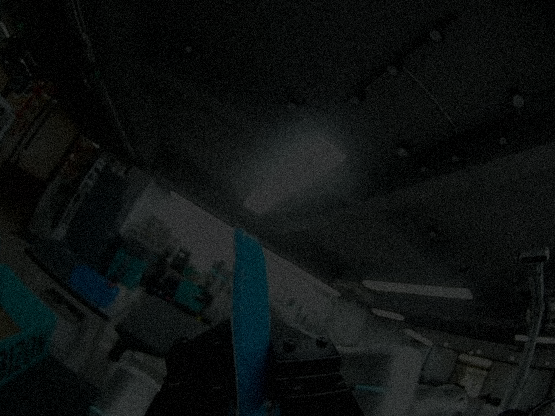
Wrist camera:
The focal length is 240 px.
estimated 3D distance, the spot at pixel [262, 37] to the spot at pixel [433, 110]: 1.6 m.
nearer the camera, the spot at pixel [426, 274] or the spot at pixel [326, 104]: The spot at pixel [326, 104].
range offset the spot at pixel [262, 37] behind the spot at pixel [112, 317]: 0.7 m.
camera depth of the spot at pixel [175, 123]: 3.5 m.
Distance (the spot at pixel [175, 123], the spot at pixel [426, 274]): 4.7 m.
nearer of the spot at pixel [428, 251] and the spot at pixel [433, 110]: The spot at pixel [433, 110].
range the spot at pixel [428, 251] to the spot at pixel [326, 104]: 2.6 m.
